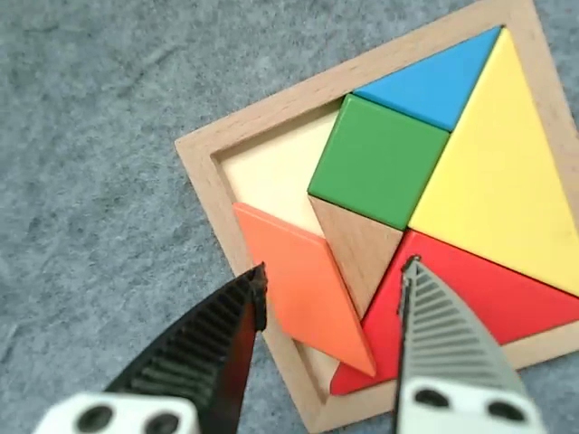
Counting pixel rows from the top of the image, which of the red triangle at (517,306) or the green square has the lower row index? -> the green square
I want a half-size crop that includes the red triangle at (517,306). Which half do I discard, right or left? -> left
To get the red triangle at (517,306) sliding away from the plain wood triangle at (363,243), which side of it do I hit, right or left, camera view? -> left
If the wrist camera were aimed at the large yellow triangle at (493,201), which way should it pan to aim at the green square, right or left? -> left
